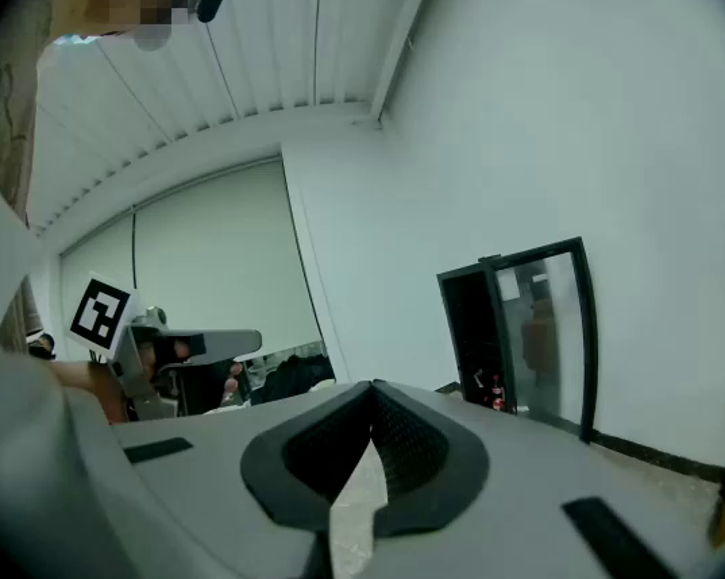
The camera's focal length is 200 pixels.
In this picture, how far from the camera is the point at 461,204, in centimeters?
Looks like 114.2 cm.
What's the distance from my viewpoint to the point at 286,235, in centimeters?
It's roughly 162.9 cm from the lens.
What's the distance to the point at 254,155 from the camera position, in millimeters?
1553 mm, roughly.
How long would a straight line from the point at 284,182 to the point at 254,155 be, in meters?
Approximately 0.408 m.
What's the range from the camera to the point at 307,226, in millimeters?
1499 mm, roughly.
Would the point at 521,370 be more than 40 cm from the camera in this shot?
yes
